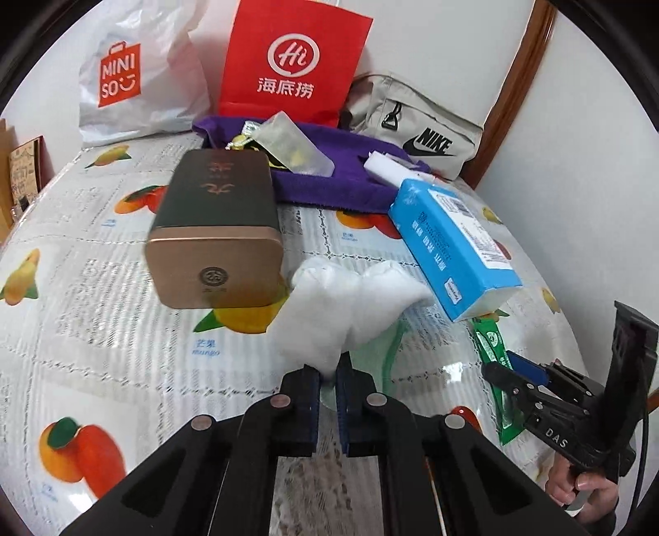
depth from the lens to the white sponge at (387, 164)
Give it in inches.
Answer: The white sponge at (387, 164) sits about 11.8 in away.
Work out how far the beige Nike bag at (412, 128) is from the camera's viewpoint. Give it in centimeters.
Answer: It's about 41.1 cm away.
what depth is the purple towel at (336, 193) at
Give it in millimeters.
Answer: 251 mm, roughly.
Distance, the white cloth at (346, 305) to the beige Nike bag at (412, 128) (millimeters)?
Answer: It's about 477 mm.
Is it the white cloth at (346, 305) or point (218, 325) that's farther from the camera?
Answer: Looks like point (218, 325).
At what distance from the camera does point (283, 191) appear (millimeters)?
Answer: Approximately 234 mm.
